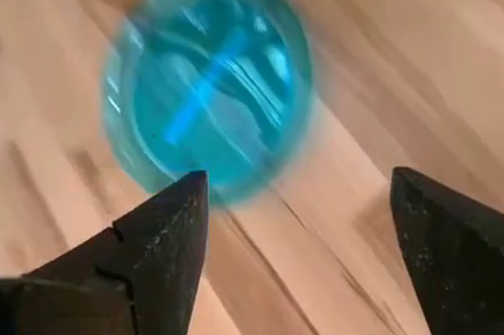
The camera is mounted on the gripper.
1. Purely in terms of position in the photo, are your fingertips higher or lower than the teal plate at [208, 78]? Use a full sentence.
The fingertips are lower in the photo.
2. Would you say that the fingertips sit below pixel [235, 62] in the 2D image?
Yes.
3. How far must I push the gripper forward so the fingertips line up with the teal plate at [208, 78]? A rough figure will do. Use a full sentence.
Looking down the gripper's axis, the fingertips are behind the teal plate at [208, 78] by 19 centimeters.
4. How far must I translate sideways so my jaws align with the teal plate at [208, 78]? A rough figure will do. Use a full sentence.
Lining my fingers up with the teal plate at [208, 78] takes a sideways move of 5 centimeters to the left.
